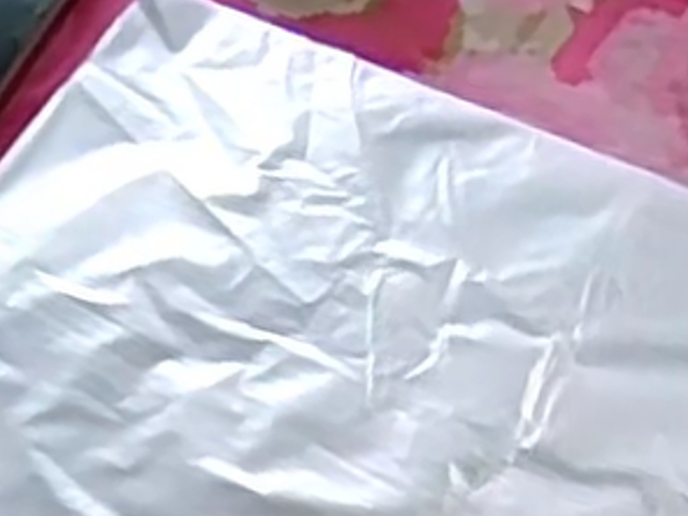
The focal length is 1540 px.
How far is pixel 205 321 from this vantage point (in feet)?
1.406

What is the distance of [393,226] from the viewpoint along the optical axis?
443 mm

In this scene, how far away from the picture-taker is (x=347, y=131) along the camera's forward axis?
0.460 meters

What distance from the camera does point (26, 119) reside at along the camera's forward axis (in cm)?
47.3

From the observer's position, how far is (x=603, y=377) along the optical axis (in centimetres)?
40.9

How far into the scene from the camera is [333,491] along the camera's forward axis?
39.7cm

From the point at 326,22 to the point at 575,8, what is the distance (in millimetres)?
80

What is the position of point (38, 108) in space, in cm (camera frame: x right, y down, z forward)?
(-9.4, -4.6, 47.4)

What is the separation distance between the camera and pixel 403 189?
449 millimetres

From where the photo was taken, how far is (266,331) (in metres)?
0.427

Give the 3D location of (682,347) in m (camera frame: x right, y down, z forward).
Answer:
(0.090, 0.024, 0.409)

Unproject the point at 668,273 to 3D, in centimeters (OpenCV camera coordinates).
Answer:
(8.9, 0.4, 42.3)

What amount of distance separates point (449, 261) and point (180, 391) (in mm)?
83

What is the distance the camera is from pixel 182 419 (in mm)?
413
